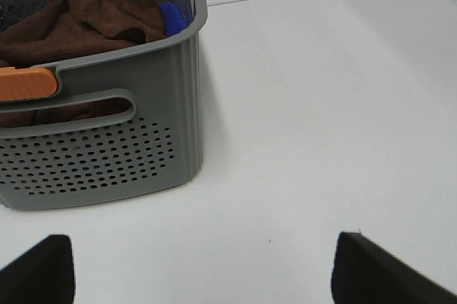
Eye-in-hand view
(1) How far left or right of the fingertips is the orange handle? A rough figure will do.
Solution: 14 cm left
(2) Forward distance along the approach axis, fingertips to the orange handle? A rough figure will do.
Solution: approx. 19 cm
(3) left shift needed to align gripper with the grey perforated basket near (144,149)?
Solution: yes
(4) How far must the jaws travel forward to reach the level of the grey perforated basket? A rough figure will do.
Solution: approx. 26 cm
